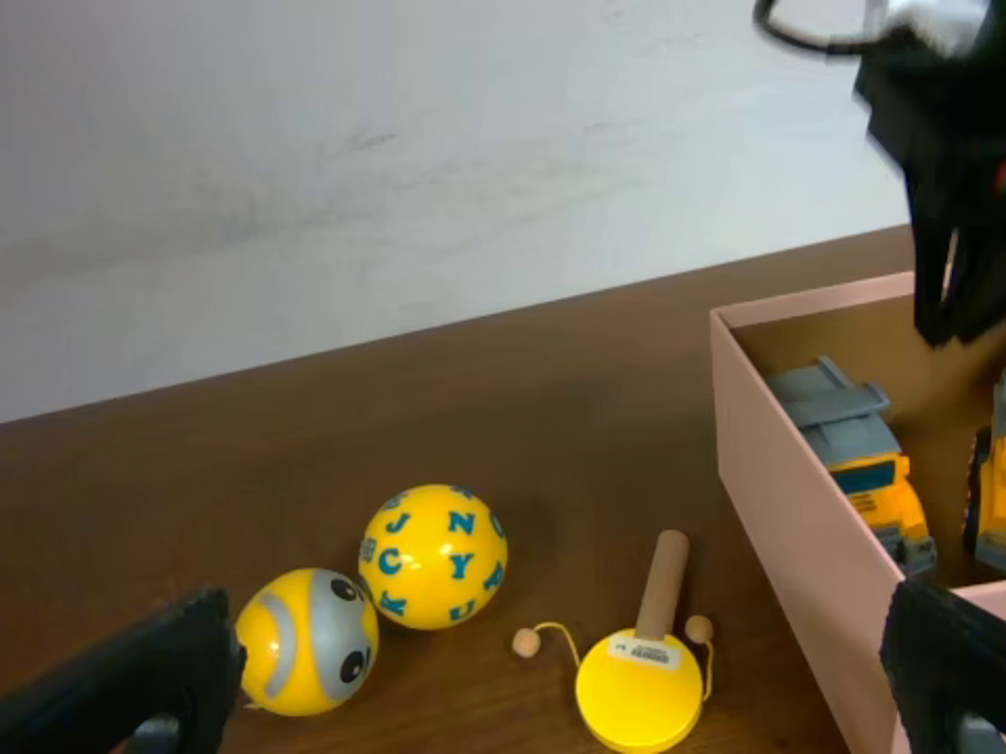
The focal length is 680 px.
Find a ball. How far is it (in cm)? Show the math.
Location: (432, 545)
Edge pixels: (369, 588), (499, 524)
Span in the image = sqrt((499 - 369)^2 + (588 - 524)^2) = 145 px
True span ≈ 6.1 cm
Distance from the camera = focal length * true span / span in the image = 680 * 6.1 / 145 = 28.6 cm
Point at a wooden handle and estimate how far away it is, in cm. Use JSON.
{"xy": [671, 551], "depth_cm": 31.4}
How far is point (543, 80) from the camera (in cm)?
53.6
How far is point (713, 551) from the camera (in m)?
0.33
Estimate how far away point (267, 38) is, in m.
0.49
